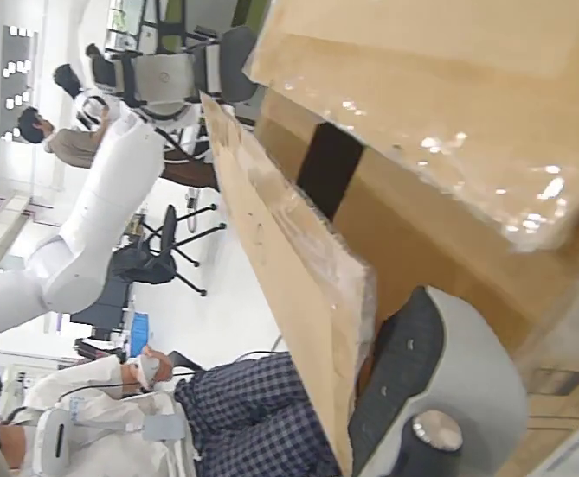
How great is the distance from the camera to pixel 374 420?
3.48 inches

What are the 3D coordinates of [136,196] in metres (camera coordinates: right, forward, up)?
(-0.218, 0.566, 0.061)

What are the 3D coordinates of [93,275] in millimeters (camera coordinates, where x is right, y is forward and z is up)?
(-302, 593, -54)

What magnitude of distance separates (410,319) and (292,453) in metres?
0.828

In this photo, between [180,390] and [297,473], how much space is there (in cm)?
37.3

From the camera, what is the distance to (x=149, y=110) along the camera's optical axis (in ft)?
1.355

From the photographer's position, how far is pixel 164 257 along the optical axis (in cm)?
314.2

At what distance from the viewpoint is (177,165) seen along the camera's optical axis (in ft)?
9.919

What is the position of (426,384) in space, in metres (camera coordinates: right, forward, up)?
(0.026, 0.083, -0.028)

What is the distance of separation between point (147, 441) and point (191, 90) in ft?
2.767

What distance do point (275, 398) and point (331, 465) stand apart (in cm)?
17.3

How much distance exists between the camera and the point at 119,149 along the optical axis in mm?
527

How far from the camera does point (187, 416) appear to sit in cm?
97.6

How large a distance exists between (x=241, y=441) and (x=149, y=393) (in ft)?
0.945

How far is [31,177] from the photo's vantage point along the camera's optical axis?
5.851 metres

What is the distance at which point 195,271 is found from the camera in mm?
3656

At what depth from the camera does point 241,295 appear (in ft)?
8.676
